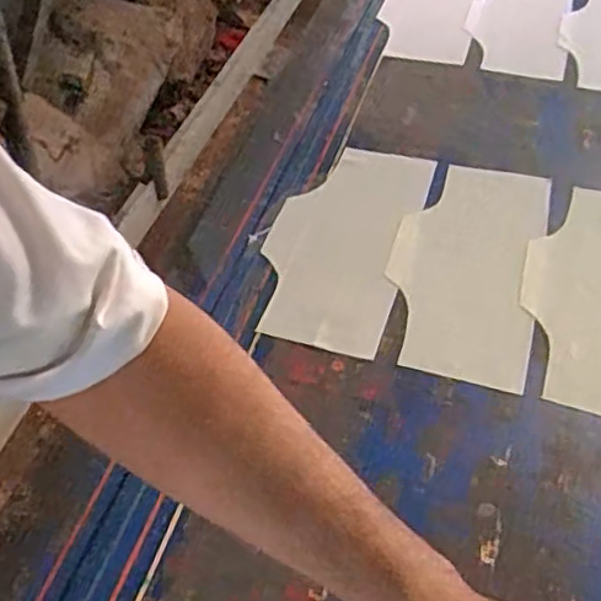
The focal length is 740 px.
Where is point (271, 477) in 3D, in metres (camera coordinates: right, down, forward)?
(-0.015, 0.091, 0.377)

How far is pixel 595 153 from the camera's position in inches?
32.99

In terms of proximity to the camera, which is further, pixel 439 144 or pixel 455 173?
pixel 439 144

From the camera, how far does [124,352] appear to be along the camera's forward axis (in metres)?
0.349

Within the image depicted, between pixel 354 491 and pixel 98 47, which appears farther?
pixel 98 47

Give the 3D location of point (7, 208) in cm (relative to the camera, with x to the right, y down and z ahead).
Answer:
(-11.8, -3.7, 29.5)

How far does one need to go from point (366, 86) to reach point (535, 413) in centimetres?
47.3

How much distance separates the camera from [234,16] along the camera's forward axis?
2.655 metres

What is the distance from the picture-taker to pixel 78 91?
1.905m

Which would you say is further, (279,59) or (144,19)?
(144,19)

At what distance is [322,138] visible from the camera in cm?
84.7

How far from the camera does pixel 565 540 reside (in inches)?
19.66

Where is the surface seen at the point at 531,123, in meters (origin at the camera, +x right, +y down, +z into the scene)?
(0.262, -0.201, 0.841)

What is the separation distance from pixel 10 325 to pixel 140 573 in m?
0.253

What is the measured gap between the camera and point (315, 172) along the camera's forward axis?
2.630 ft

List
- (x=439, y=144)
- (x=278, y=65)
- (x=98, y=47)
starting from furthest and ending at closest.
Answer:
(x=98, y=47) → (x=278, y=65) → (x=439, y=144)

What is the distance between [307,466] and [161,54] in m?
1.873

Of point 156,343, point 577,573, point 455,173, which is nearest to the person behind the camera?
point 156,343

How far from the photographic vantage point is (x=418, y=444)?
550 mm

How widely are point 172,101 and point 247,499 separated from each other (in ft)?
6.620

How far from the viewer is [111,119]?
196.7 centimetres

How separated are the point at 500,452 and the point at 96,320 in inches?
13.34

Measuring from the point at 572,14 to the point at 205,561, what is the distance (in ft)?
2.880
